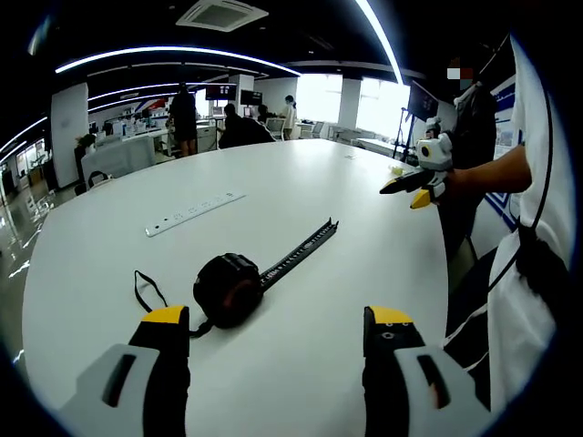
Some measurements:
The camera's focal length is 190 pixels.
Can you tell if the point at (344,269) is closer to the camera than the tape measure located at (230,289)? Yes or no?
no

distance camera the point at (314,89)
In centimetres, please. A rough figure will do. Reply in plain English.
The depth of the point at (314,89) is 528 cm.

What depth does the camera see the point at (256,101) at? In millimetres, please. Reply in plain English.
From the viewpoint of this photo, the point at (256,101) is 3799 mm away.

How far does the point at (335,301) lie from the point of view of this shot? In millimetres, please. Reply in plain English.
The distance between the lens and the point at (335,301) is 263 mm.

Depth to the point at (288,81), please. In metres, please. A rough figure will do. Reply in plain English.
The point at (288,81) has a depth from the camera of 5.52 m.

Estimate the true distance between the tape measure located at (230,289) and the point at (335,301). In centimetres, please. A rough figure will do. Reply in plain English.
The real-world distance between the tape measure located at (230,289) and the point at (335,301) is approximately 16 cm.

